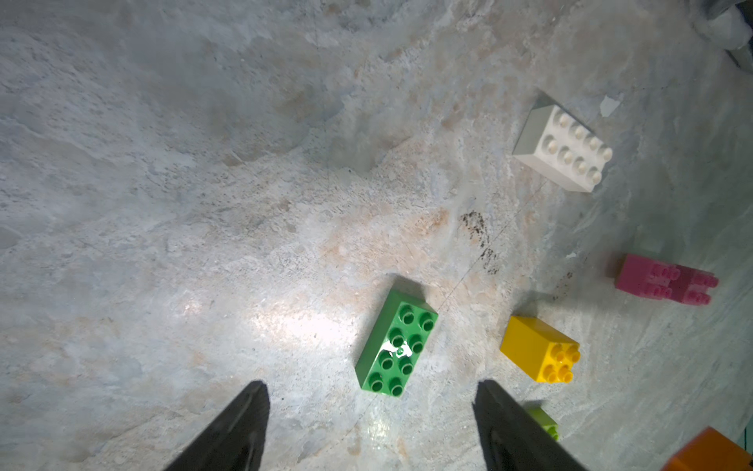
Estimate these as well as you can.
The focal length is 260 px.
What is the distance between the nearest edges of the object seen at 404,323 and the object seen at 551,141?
113 mm.
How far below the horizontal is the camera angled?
69°.
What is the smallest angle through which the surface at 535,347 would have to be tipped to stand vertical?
0°.
